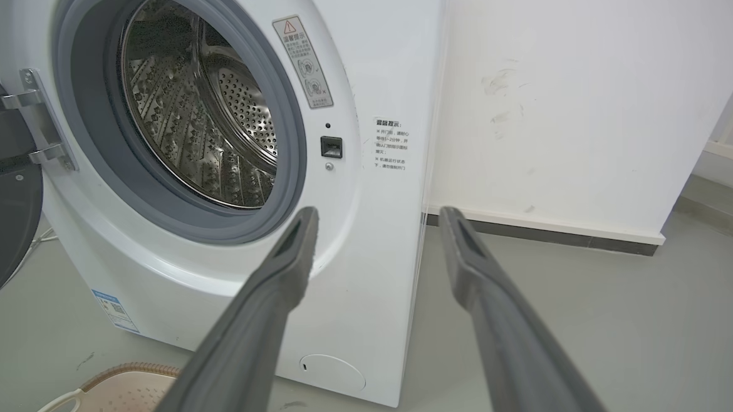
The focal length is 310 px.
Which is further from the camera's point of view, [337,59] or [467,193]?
[467,193]

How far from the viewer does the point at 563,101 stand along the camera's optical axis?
0.730 meters

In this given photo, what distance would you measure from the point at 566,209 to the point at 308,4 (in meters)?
0.899

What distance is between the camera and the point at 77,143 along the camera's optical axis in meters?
0.420

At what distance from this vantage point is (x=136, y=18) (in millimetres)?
394

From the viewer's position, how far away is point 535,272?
827mm

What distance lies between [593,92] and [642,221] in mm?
409

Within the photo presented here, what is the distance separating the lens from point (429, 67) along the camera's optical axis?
0.783 feet

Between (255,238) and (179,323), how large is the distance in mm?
295

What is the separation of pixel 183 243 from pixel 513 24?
2.650 ft

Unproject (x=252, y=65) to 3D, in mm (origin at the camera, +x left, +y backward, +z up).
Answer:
(109, -291, 135)

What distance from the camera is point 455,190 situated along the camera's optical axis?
3.090ft

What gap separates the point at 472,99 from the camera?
793 mm

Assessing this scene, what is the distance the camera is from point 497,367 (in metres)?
0.065

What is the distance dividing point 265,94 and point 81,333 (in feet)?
2.514

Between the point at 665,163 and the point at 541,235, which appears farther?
the point at 541,235

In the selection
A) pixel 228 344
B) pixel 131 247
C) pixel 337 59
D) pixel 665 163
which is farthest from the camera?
pixel 665 163

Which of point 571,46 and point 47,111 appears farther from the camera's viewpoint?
point 571,46

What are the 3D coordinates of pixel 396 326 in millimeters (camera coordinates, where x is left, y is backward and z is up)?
(-40, -410, -161)

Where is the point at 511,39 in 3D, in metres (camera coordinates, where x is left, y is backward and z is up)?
(-0.342, -0.694, 0.394)

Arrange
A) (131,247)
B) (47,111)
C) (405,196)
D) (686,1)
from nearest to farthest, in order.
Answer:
1. (405,196)
2. (47,111)
3. (131,247)
4. (686,1)

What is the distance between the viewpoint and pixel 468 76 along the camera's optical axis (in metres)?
0.766

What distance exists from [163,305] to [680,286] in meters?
1.208
